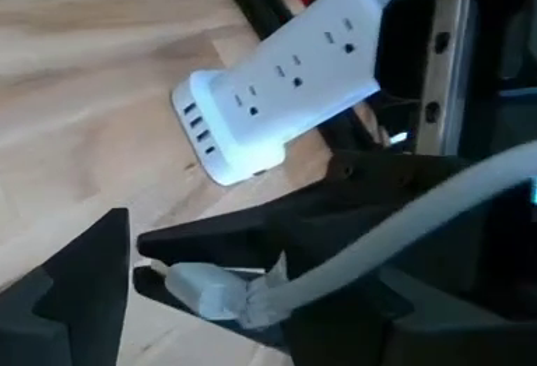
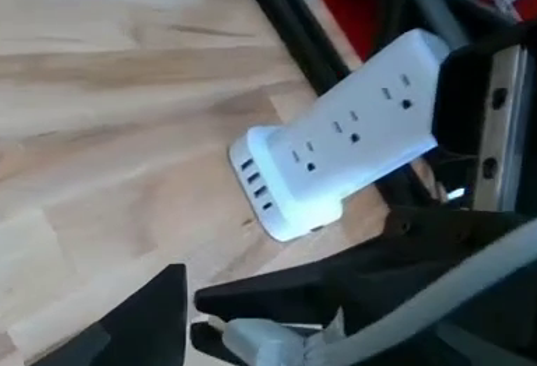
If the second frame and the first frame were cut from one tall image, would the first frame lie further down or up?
down
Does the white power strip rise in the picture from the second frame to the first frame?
yes
